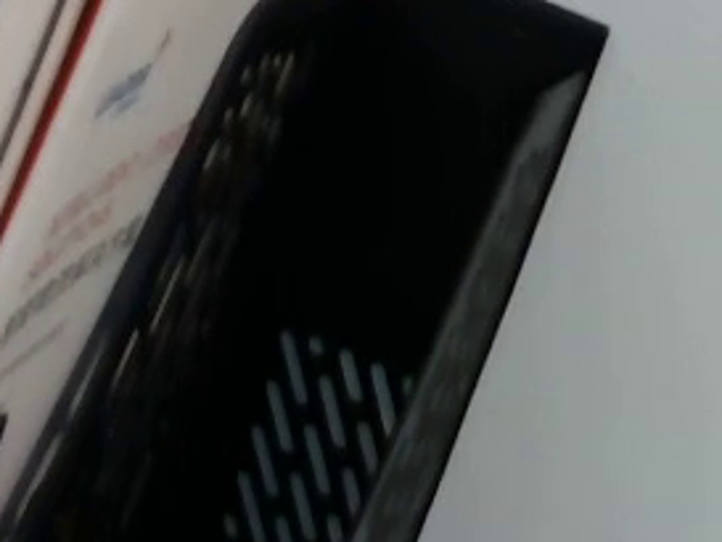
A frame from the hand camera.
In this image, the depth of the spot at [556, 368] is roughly 54.2cm.
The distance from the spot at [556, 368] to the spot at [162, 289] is 14.8cm.
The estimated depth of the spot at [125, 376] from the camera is 46.9cm.
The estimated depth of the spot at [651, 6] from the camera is 49.6cm.
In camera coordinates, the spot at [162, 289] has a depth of 46.7cm.
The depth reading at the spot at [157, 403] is 51.0cm.
